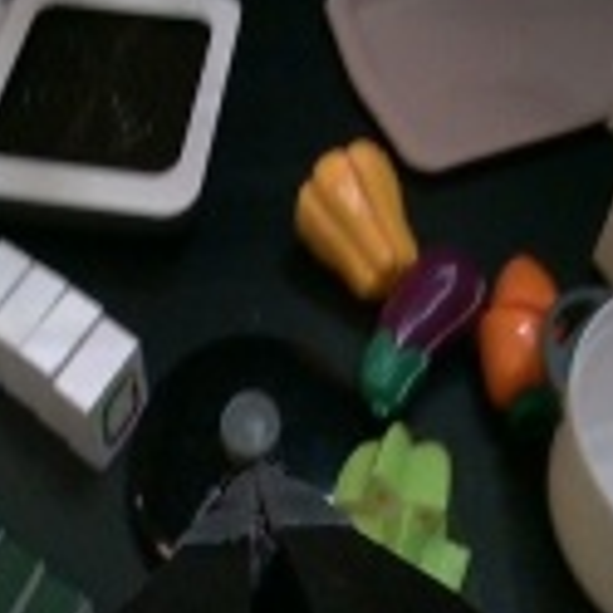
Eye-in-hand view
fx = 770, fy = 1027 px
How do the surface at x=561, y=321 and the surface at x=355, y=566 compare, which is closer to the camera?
The surface at x=355, y=566
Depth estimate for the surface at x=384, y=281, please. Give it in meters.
0.411 m
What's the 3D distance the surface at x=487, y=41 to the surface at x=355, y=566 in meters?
0.483 m
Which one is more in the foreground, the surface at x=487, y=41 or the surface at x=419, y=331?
The surface at x=419, y=331
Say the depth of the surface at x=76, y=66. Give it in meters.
0.474 m
